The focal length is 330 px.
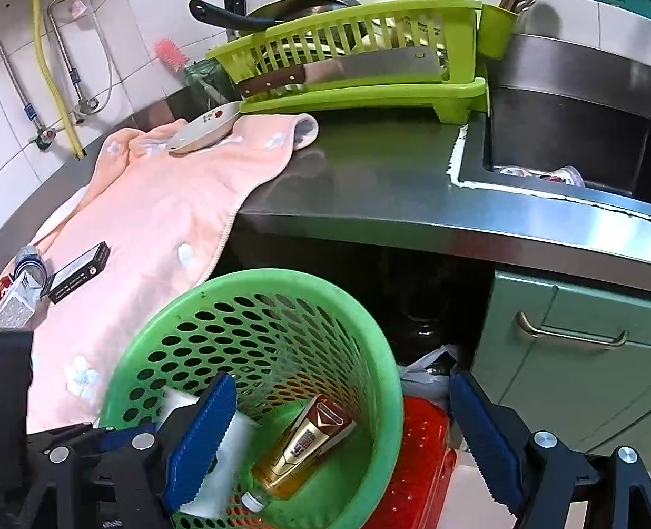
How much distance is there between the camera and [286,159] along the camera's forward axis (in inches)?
14.94

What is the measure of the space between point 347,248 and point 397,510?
1.138ft

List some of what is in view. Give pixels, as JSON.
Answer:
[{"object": "gold-labelled clear plastic bottle", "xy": [308, 451]}]

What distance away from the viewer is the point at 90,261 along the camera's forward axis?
32.2 centimetres

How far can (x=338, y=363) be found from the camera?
0.322 meters

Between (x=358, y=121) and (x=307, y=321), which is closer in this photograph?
(x=307, y=321)

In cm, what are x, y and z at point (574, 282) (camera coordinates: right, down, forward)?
(21.8, 1.1, 22.4)

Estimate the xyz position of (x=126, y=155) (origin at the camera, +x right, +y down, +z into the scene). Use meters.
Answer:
(-0.503, -0.283, 0.676)

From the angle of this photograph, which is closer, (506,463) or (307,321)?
(506,463)

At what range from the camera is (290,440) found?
0.352 metres

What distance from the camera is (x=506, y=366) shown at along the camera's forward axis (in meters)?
0.333

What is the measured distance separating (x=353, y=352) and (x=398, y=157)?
218mm

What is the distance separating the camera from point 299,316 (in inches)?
12.16

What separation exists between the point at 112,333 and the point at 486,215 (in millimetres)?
363

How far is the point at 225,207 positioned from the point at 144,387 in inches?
8.35

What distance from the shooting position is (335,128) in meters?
0.453

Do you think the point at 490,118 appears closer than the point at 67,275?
No

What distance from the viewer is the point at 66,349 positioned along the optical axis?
0.820 ft
